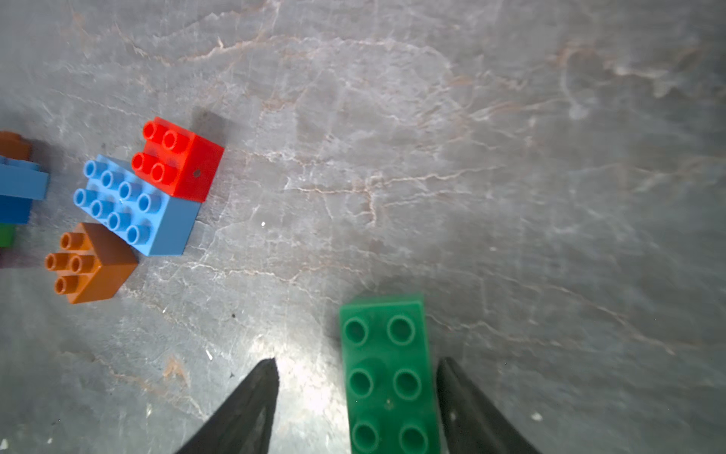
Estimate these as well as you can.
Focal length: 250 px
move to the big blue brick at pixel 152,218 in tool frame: Left: 10.6 centimetres, then up: 3.3 centimetres, then forward: 5.6 centimetres
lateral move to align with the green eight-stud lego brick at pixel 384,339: Right: 0.9 centimetres
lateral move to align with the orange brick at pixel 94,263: Left: 14.7 centimetres
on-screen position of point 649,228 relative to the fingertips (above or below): Above
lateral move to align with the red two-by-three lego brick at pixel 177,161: Left: 9.2 centimetres
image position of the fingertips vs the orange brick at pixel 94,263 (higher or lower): Lower
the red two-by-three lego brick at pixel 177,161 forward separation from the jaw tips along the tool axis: 6.6 centimetres
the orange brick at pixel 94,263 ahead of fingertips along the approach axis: 5.4 centimetres
